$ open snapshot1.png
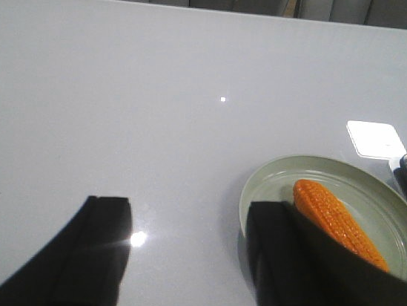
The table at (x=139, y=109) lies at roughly 52.5 centimeters from the camera.
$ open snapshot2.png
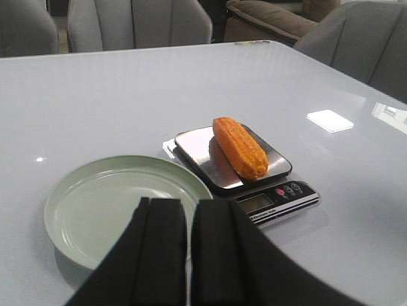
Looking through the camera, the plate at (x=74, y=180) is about 46.0 centimeters away.
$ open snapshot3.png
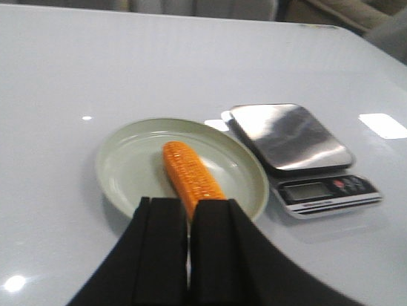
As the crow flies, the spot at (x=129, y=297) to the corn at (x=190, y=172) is 32.2 centimeters.
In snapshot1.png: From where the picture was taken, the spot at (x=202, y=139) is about 49.5 centimeters away.
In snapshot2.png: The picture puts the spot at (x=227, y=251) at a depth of 9.2 centimeters.
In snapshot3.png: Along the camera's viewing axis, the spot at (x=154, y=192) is 40.6 centimeters out.
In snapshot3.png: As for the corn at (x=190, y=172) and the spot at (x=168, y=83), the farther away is the spot at (x=168, y=83).
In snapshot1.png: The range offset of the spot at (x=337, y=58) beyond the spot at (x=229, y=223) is 29.2 centimeters.
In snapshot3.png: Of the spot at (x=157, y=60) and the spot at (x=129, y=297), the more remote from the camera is the spot at (x=157, y=60).
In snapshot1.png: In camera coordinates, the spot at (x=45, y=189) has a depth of 40.8 centimeters.
